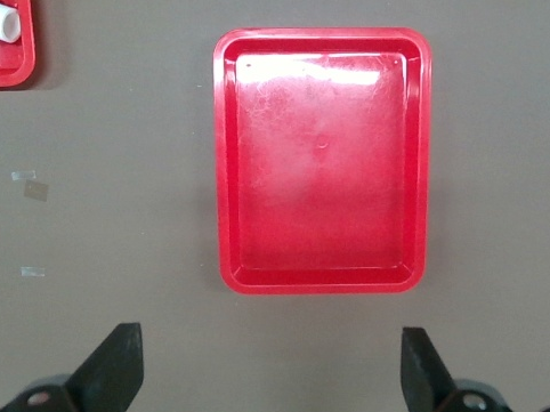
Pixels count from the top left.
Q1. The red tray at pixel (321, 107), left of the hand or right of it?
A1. Right.

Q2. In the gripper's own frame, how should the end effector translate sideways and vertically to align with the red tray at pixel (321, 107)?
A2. Right by 0.035 meters, up by 0.098 meters.

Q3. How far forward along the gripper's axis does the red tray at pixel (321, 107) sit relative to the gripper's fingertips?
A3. 0.415 meters.

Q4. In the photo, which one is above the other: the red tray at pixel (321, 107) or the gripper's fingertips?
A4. The red tray at pixel (321, 107).

